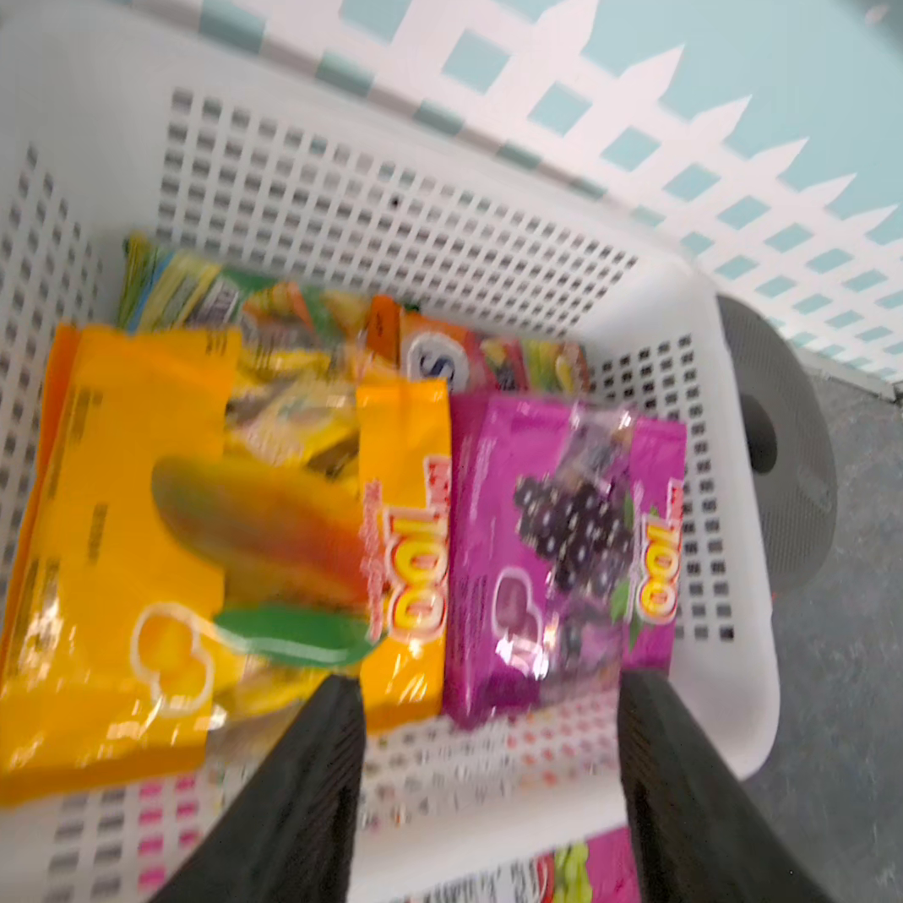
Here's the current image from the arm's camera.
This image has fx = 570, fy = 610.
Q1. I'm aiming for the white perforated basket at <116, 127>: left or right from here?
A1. left

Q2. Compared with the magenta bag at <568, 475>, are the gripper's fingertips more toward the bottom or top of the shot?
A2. bottom

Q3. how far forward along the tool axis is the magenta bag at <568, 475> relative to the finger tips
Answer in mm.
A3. approx. 166mm

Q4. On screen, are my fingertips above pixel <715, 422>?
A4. no

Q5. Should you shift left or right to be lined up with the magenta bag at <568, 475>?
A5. right

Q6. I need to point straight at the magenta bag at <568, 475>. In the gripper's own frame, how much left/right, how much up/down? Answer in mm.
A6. right: 41mm, down: 72mm

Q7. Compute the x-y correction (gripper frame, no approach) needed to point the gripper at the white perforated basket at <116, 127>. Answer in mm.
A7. left: 143mm, up: 74mm

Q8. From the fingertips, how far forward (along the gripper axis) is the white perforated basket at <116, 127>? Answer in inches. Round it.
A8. approx. 7in

